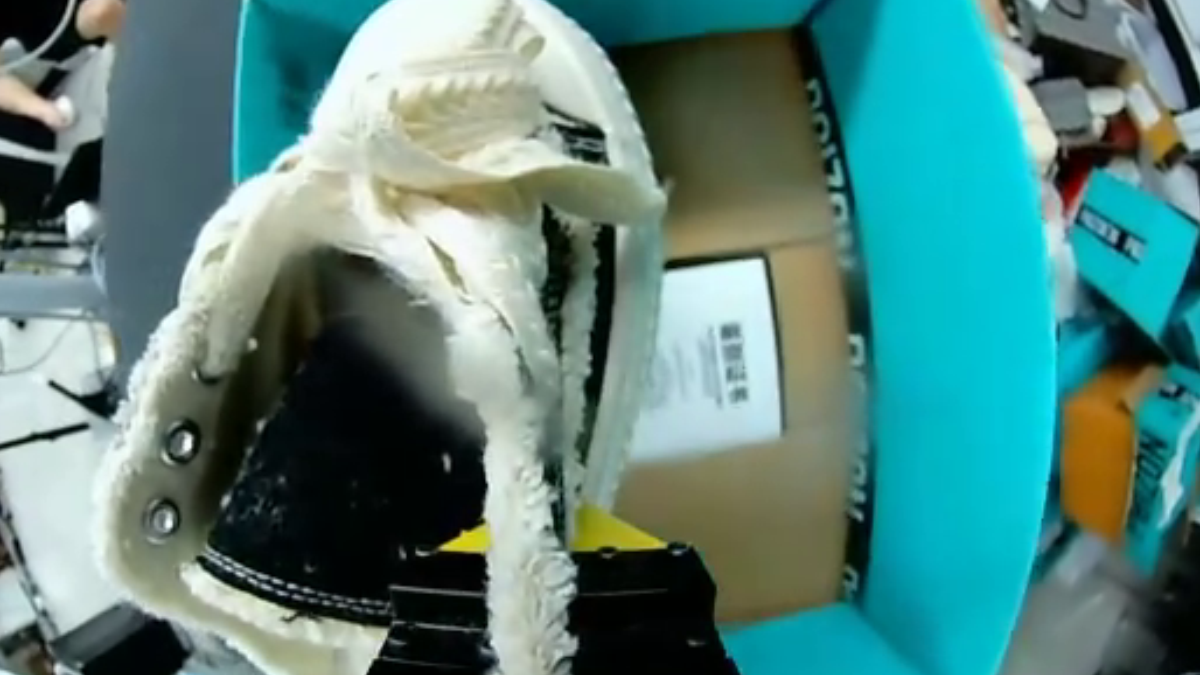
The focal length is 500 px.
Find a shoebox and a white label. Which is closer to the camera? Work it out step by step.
Shoebox: at (801, 52), depth ≈ 24.3 cm
White label: at (713, 367), depth ≈ 27.6 cm
Depths: 24.3 < 27.6
Answer: shoebox
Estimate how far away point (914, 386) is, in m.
0.20
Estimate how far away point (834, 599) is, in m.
0.26
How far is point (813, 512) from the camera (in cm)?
26.6
